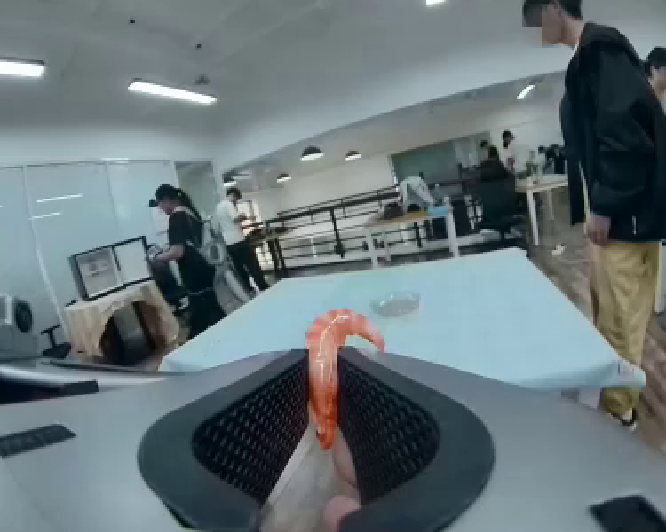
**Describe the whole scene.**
A gripper holds a shrimp near a large table with a pale blue cover and a clear dish on it. Several people stand around a bright room with white walls and ceiling lights. Other tables, chairs and a dark railing are in the background.

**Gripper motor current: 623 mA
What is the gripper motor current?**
623 mA

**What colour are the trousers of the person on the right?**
Yellow or tan

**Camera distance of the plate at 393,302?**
~0.86 m

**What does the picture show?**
A gripper with dark textured jaws holds an orange shrimp in front of a table with a light blue cover, with people in the room behind.

